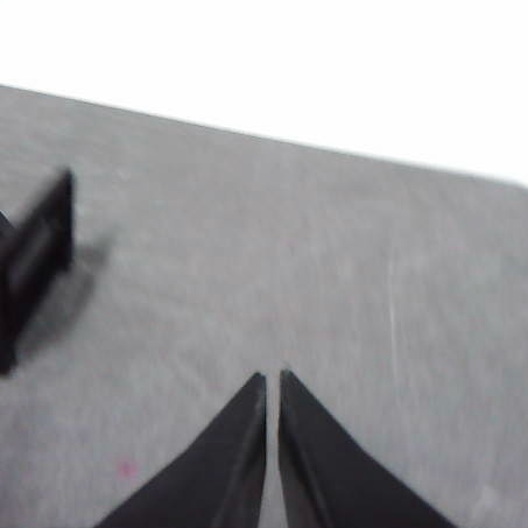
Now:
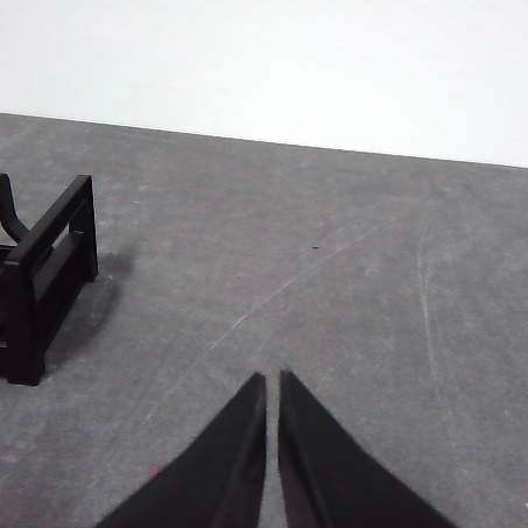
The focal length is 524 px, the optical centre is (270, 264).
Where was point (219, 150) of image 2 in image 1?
[201, 140]
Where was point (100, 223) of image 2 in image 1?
[77, 209]
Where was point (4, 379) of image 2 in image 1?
out of view
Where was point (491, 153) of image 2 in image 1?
[467, 160]
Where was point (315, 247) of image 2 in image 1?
[291, 247]
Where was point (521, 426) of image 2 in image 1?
[474, 435]
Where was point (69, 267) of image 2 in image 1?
[44, 257]
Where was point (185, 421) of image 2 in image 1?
[154, 418]
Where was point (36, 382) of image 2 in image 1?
[6, 373]
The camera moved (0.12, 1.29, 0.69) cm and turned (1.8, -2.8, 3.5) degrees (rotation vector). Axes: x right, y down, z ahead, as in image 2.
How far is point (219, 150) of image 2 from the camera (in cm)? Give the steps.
In image 1: (201, 140)
Lens distortion: small
Corrected for the turn = (201, 140) rotated by (-1.8, 2.8, -3.5) degrees = (220, 161)
Parallax in y = 161 − 150 = 11 px
Pixels from centre = 161 − 264 = -103 px
Depth = (focal length × move down − pixels from centre × move ahead) / parallax = (524 × 1.29 − (-103) × 0.69) / 11 = (675.96 − (-71.07)) / 11 = 747.03 / 11 = 67.9 cm
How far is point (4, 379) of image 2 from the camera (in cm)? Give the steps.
In image 1: out of view, so can't triangulate
Depth by eye ≈ 29.3 cm
